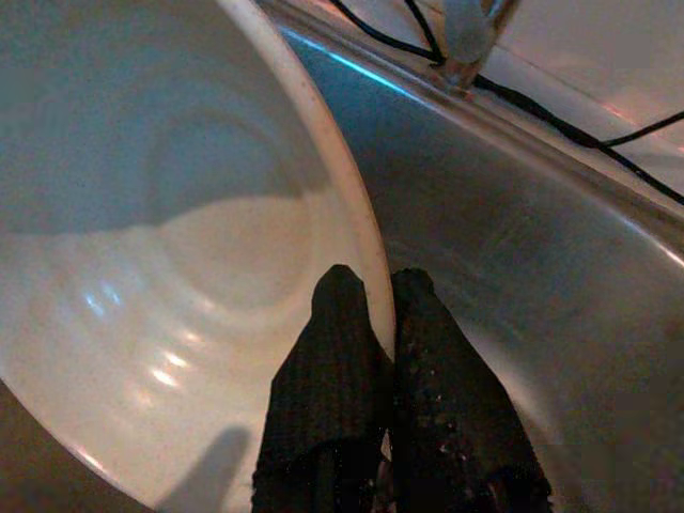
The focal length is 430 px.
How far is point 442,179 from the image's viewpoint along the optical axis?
313mm

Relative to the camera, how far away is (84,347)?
0.511ft

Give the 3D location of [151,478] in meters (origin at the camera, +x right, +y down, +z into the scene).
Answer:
(-0.065, 0.077, 0.143)

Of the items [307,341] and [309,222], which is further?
[309,222]

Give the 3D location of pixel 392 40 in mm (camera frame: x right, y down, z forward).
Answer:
(40, -169, 341)

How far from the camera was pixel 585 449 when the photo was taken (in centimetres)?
29.8

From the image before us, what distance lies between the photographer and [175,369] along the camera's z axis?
156mm

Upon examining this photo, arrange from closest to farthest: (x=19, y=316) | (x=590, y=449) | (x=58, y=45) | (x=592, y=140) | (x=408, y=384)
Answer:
(x=408, y=384), (x=58, y=45), (x=19, y=316), (x=590, y=449), (x=592, y=140)

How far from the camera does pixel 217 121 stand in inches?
4.52

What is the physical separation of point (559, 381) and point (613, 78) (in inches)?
9.64

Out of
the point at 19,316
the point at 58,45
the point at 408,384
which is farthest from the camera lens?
the point at 19,316

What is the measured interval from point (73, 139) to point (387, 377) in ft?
0.407

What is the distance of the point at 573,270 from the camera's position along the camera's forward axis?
31.3 cm

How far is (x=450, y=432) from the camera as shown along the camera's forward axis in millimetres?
58

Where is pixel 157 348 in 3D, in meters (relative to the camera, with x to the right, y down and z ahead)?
(-0.069, 0.037, 0.158)

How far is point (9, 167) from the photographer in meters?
0.133

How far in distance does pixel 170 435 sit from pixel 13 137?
4.31 inches

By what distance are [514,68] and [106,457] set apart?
0.376 metres

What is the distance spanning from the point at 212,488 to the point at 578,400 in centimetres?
28.0

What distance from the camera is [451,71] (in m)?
0.307

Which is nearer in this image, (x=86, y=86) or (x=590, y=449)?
(x=86, y=86)

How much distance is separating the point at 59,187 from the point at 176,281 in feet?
0.161

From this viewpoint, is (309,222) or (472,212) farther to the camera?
(472,212)
